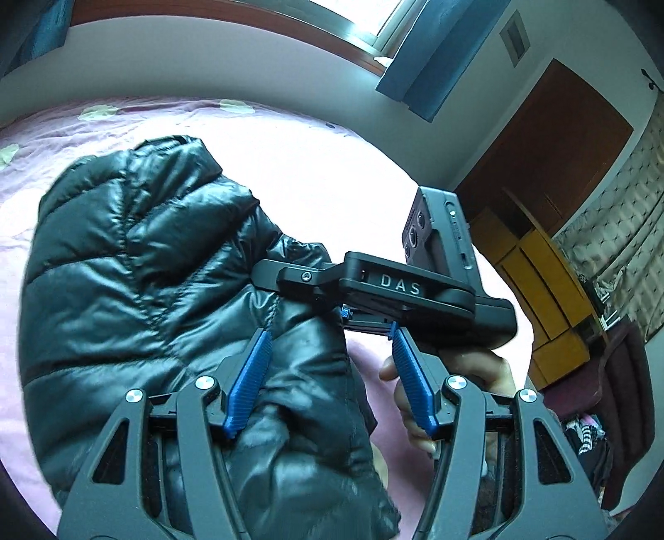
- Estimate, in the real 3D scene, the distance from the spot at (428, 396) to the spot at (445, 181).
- 71.5 inches
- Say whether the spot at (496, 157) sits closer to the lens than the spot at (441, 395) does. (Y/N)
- N
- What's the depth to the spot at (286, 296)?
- 6.1 inches
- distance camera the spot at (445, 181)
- 63.0 inches
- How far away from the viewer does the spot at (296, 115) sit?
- 28.2 inches
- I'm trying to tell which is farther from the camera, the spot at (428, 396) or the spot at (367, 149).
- The spot at (367, 149)
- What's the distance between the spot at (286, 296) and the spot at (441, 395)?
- 4.2 inches
